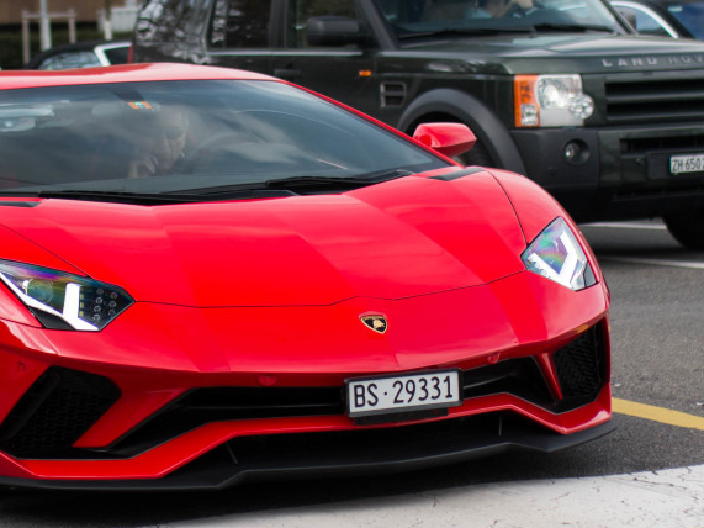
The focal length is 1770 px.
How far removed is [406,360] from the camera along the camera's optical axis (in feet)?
14.7

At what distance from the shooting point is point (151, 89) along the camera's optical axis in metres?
5.80

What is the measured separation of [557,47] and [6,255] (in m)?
6.01

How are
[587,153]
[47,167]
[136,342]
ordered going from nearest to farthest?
[136,342] → [47,167] → [587,153]

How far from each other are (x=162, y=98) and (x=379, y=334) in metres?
1.59

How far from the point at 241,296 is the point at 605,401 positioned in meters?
1.17

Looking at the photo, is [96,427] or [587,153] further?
[587,153]

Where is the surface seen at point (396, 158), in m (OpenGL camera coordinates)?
(0.14, 0.34, -5.71)

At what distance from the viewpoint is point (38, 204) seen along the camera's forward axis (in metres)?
4.94

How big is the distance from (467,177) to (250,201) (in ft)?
2.53

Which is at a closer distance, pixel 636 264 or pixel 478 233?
pixel 478 233

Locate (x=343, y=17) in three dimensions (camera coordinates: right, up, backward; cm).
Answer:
(-5, 149, -1071)

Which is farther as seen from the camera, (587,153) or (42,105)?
(587,153)

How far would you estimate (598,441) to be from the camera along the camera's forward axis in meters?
5.39

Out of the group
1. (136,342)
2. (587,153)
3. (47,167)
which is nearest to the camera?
(136,342)

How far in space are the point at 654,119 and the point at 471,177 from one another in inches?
191

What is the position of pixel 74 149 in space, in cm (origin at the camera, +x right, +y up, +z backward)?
(-85, 35, -538)

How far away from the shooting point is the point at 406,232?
4935 millimetres

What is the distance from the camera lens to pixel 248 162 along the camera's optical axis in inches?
216

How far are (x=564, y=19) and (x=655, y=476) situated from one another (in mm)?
6431

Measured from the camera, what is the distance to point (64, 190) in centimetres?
513

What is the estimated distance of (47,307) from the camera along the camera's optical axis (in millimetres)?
4453

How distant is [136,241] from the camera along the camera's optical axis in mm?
4678
